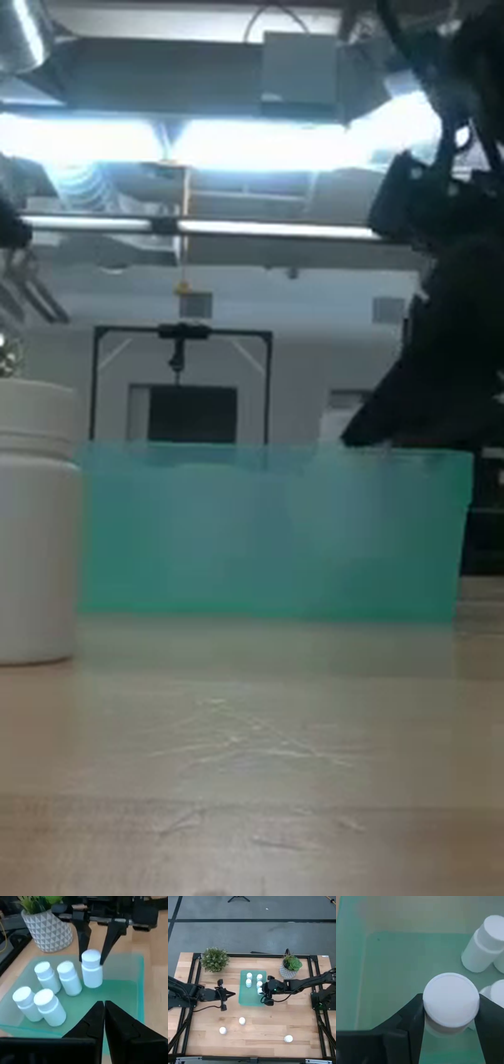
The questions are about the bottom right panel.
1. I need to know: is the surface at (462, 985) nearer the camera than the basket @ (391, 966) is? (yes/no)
Yes.
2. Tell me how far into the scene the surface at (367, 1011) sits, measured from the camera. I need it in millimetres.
177 millimetres from the camera.
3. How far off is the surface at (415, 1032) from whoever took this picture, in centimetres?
It's roughly 7.7 centimetres from the lens.
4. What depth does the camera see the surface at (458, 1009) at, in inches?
I'd estimate 3.5 inches.
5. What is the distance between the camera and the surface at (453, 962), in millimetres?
Looks like 215 millimetres.
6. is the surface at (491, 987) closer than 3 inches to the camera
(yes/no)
No.
